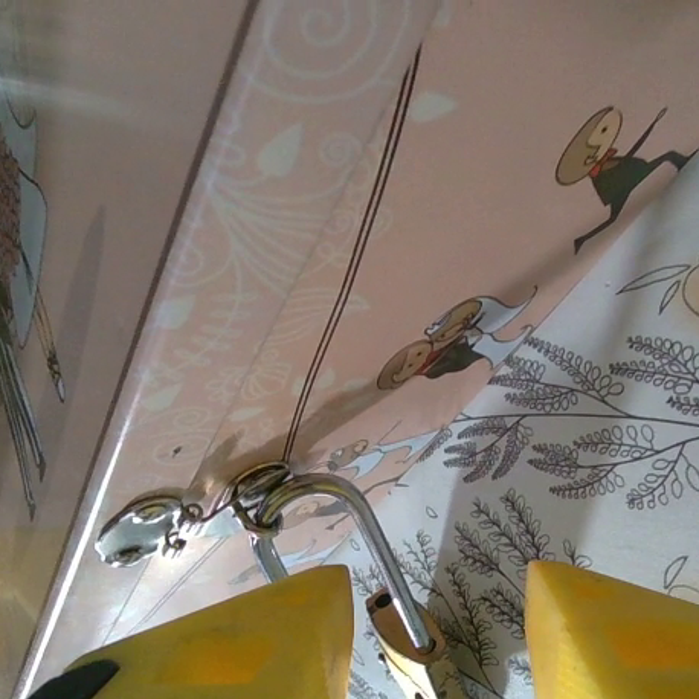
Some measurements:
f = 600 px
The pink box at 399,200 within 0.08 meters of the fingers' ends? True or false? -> true
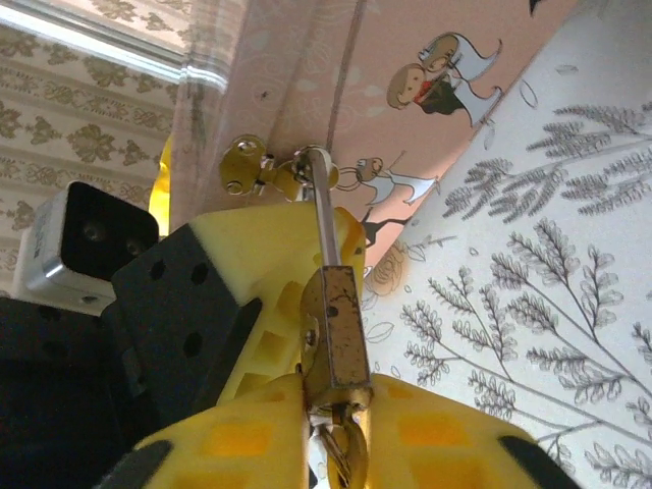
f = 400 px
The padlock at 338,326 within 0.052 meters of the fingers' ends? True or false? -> true
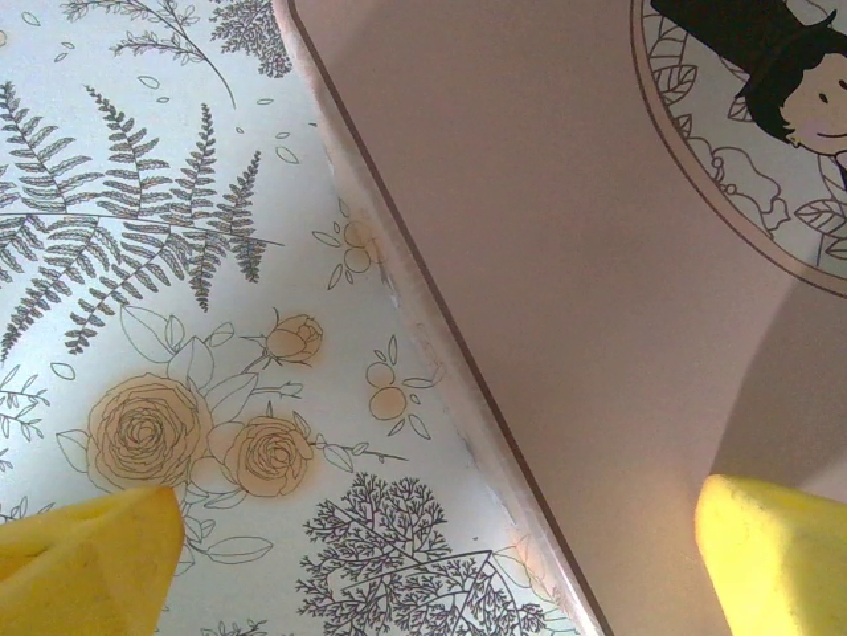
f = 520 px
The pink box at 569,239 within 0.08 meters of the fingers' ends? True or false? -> true
